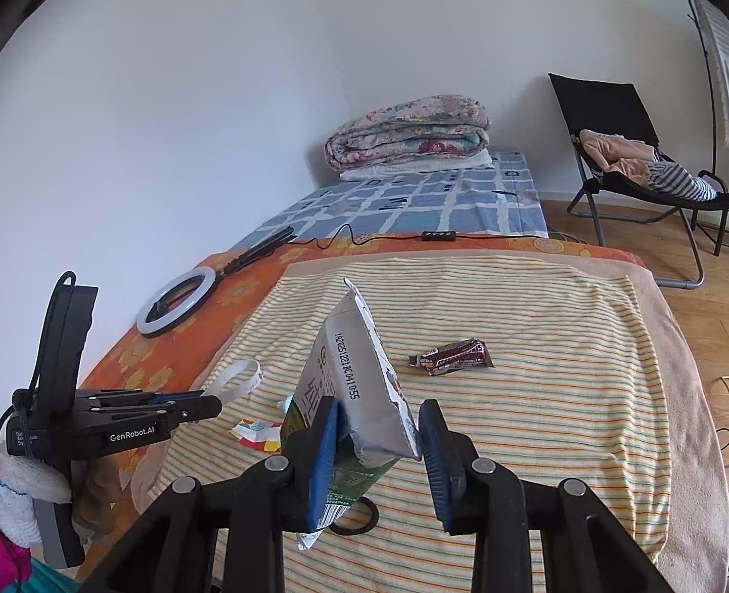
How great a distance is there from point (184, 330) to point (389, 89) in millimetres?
1690

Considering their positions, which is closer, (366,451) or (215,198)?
(366,451)

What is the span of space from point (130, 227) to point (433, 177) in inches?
42.62

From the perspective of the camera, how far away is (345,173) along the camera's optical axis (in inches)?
54.00

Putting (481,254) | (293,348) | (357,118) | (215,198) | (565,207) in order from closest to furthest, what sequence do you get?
(293,348)
(481,254)
(215,198)
(357,118)
(565,207)

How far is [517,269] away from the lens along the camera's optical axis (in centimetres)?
42.5

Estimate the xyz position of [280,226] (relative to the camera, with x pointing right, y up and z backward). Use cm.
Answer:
(-29.6, 24.9, -105.9)

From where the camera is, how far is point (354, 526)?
19.9 centimetres

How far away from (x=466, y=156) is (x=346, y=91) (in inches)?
38.22

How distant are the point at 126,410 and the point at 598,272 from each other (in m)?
0.583

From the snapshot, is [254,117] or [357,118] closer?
[254,117]

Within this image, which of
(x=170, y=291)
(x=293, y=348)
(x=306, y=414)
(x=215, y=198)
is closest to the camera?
(x=306, y=414)

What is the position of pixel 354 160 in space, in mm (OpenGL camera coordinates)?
(-51, 621, -1320)

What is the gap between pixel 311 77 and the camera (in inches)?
53.40

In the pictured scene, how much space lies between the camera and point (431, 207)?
2.771ft

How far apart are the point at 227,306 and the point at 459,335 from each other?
0.466m

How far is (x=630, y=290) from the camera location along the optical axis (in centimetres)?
32.9

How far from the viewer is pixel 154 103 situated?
66.3 centimetres

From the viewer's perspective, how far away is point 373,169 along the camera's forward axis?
1321 mm

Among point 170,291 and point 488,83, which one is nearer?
point 170,291

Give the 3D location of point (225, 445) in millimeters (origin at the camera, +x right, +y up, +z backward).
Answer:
(-157, -161, -291)

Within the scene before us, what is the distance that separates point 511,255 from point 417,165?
94.2 cm

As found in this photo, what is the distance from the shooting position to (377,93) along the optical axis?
1574 mm
